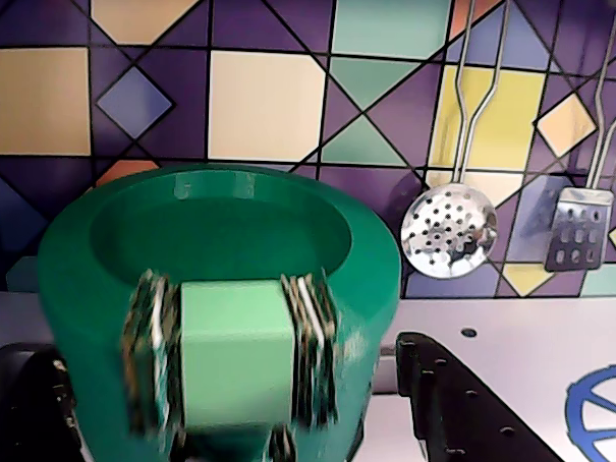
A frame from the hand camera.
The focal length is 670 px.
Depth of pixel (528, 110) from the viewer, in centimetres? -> 35.0
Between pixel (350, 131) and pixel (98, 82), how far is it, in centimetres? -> 12.7
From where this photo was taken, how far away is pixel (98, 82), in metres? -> 0.316
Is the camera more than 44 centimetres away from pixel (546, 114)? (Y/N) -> N
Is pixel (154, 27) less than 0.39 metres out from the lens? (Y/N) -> Y
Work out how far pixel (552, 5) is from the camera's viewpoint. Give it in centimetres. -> 32.4
